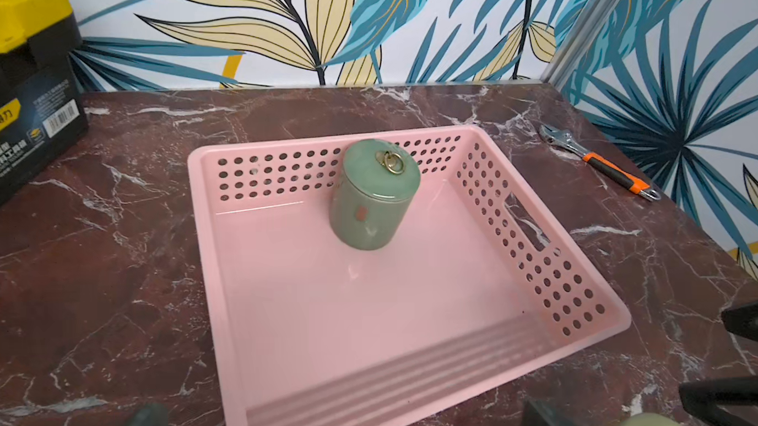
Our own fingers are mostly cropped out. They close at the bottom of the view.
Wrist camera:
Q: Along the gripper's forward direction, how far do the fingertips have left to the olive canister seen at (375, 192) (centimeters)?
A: Looks like 25.2 cm.
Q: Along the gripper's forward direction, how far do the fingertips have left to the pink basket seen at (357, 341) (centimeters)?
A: Looks like 19.1 cm.
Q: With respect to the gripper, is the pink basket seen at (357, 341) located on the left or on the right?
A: Looks like right.
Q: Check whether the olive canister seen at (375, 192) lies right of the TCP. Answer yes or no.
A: Yes
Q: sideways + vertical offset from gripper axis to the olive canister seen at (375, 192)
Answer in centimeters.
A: Go 3.0 cm right and 5.6 cm down.
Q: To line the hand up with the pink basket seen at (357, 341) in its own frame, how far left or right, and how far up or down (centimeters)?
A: You'd move 1.3 cm right and 17.0 cm down.
